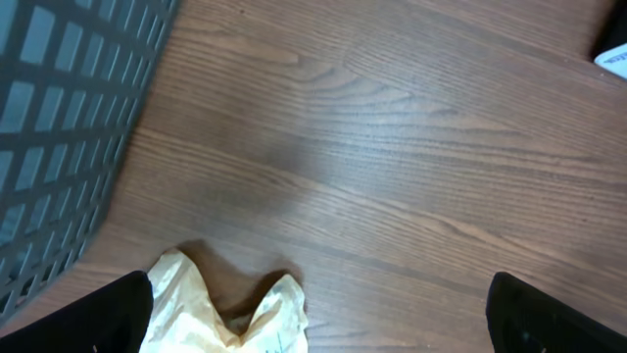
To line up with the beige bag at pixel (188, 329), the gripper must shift left.
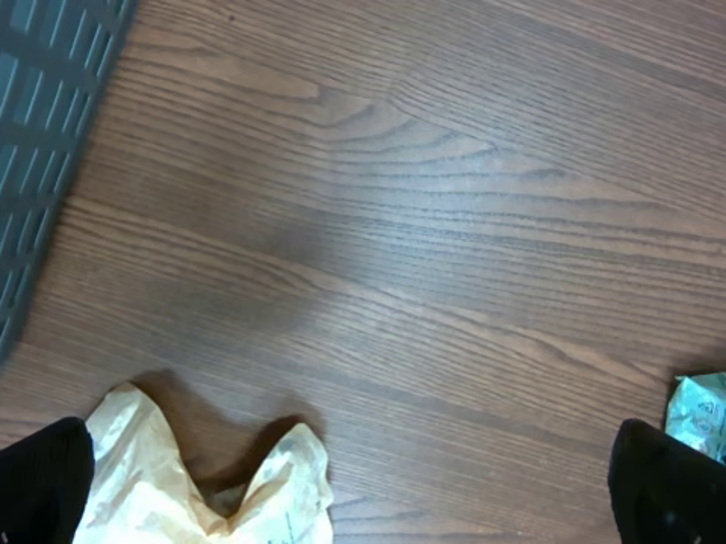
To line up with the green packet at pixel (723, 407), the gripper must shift right.
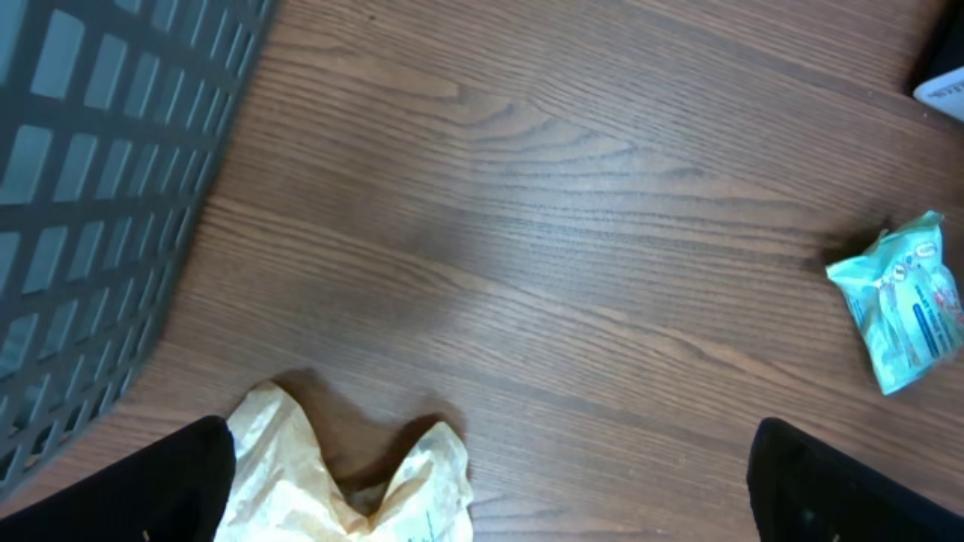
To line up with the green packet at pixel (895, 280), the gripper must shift right.
